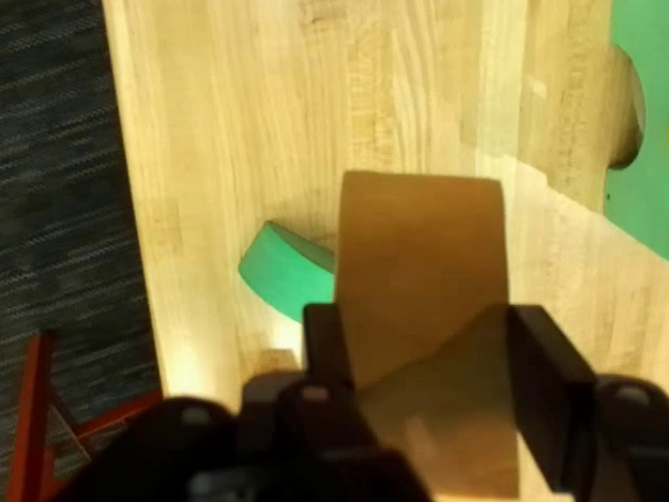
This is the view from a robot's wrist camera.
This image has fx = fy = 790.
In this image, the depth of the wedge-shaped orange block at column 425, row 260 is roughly 17.6 cm.
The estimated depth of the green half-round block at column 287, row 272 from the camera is 45.5 cm.
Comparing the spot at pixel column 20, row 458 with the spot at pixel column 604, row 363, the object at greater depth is the spot at pixel column 20, row 458.
